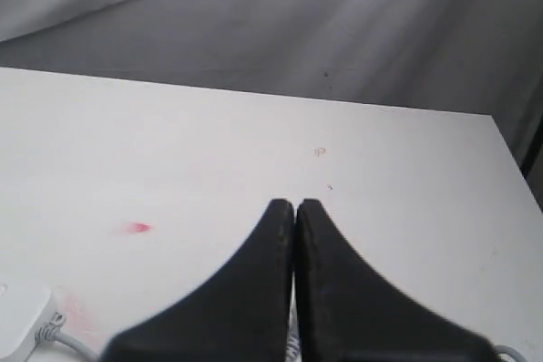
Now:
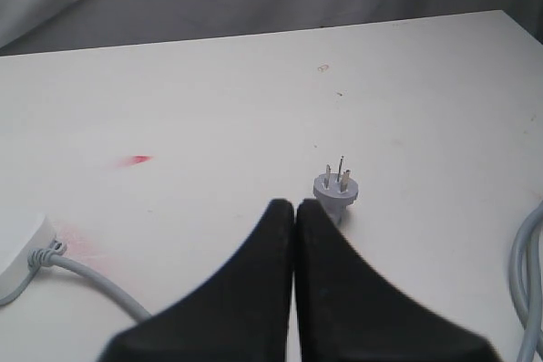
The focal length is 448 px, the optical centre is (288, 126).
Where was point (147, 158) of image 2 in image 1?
[148, 227]
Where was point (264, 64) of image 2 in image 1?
[267, 134]
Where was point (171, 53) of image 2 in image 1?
[182, 102]
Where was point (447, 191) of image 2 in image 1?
hidden
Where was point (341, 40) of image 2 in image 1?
[341, 120]
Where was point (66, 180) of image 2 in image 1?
[72, 239]
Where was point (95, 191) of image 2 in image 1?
[97, 257]
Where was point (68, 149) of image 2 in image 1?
[76, 202]
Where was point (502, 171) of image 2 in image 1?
[457, 306]
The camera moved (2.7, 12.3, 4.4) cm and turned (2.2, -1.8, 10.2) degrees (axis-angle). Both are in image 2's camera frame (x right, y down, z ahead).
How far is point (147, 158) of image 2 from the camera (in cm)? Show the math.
Match in image 1: (148, 227)
Lens distortion: small
With the camera's turn undone = (148, 227) rotated by (-2.2, 1.8, -10.2) degrees = (183, 266)
Disparity in y = 266 - 158 = 108 px
Pixels from centre = 266 - 126 = 140 px
Depth = (focal length * move down - pixels from centre * move ahead) / disparity = (448 * 12.3 - 140 * 4.4) / 108 = (5510.4 - 616) / 108 = 4894.4 / 108 = 45.3 cm
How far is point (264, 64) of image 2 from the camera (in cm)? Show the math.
Match in image 1: (267, 134)
Lens distortion: small
With the camera's turn undone = (267, 134) rotated by (-2.2, 1.8, -10.2) degrees = (284, 153)
Disparity in y = 153 - 64 = 89 px
Pixels from centre = 153 - 126 = 27 px
Depth = (focal length * move down - pixels from centre * move ahead) / disparity = (448 * 12.3 - 27 * 4.4) / 89 = (5510.4 - 118.8) / 89 = 5391.6 / 89 = 60.6 cm
